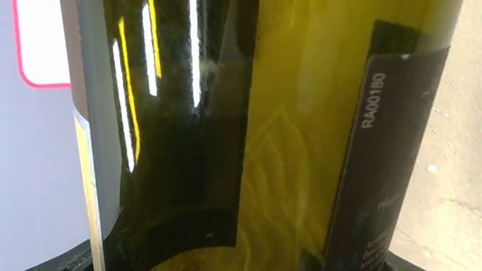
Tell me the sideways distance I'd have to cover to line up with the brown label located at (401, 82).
30 mm to the right

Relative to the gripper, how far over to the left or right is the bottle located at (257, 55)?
8 mm to the right

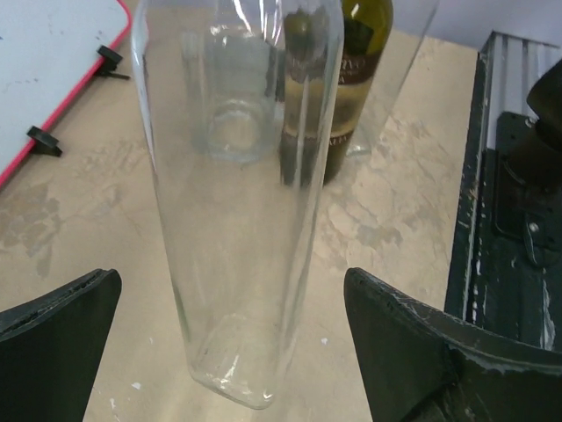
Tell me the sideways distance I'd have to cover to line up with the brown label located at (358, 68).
94 mm to the right

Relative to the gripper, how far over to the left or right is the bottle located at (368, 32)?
96 mm to the right

